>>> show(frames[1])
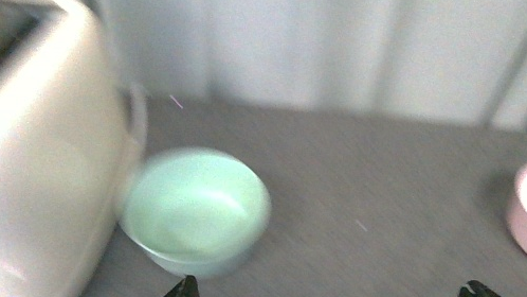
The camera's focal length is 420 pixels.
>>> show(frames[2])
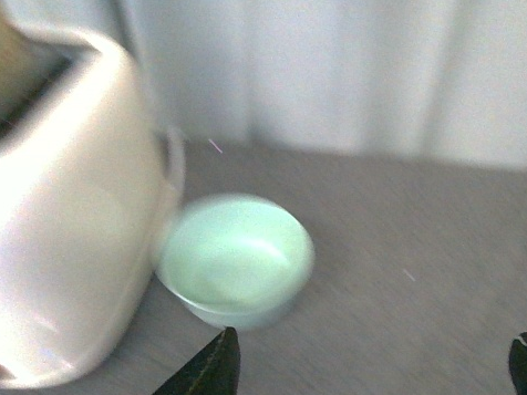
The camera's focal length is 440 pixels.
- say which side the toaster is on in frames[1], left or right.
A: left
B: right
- A
